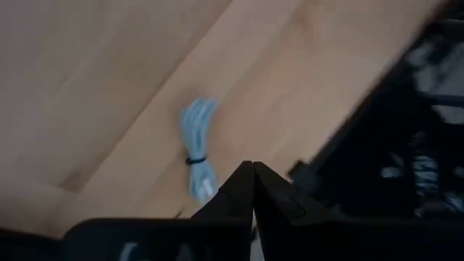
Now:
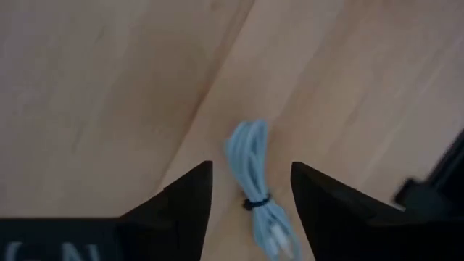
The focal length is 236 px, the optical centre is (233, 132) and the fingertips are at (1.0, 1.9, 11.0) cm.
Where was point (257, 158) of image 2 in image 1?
[202, 127]
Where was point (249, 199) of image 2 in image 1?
[190, 158]
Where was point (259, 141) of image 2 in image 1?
[206, 115]
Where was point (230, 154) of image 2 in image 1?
[184, 122]
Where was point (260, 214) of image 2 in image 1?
[196, 169]
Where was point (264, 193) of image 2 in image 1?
[203, 154]
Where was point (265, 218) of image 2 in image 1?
[199, 173]
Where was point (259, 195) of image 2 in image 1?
[199, 153]
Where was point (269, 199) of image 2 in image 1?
[205, 159]
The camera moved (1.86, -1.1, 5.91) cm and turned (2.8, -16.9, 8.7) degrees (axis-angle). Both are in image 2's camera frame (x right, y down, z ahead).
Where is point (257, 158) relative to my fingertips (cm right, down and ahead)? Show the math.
Same point in image 1: (202, 127)
Lens distortion: small
With the camera's turn undone = (202, 127) rotated by (-2.8, 16.9, -8.7) degrees = (272, 138)
Shift in y = 138 - 158 = -20 px
Pixels from centre = 138 - 132 = 6 px
Depth = (focal length * move down - pixels from centre * move ahead) / shift = (236 * (-1.1) - 6 * 5.91) / (-20) = (-259.6 - 35.46) / (-20) = -295.06 / (-20) = 14.8 cm
Right of the camera = (x - centre x) * depth / focal length = (257 - 233) * 14.8 / 236 = 1.5 cm
Down from the camera = (y - centre y) * depth / focal length = (158 - 132) * 14.8 / 236 = 1.6 cm
From the fingertips = (right, down, depth) - fingertips = (1.5, 1.6, 14.8) - (1.0, 1.9, 11.0) = (0.5, -0.3, 3.8) cm
Is that point where the fingertips would close? no
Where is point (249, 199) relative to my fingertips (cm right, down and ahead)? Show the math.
Same point in image 1: (190, 158)
Lens distortion: small
With the camera's turn undone = (190, 158) rotated by (-2.8, 16.9, -8.7) degrees = (265, 170)
Shift in y = 170 - 199 = -29 px
Pixels from centre = 170 - 132 = 38 px
Depth = (focal length * move down - pixels from centre * move ahead) / shift = (236 * (-1.1) - 38 * 5.91) / (-29) = (-259.6 - 224.58) / (-29) = -484.18 / (-29) = 16.7 cm
Right of the camera = (x - centre x) * depth / focal length = (249 - 233) * 16.7 / 236 = 1.1 cm
Down from the camera = (y - centre y) * depth / focal length = (199 - 132) * 16.7 / 236 = 4.7 cm
From the fingertips = (right, down, depth) - fingertips = (1.1, 4.7, 16.7) - (1.0, 1.9, 11.0) = (0.1, 2.8, 5.7) cm
Is that point where the fingertips would close? no
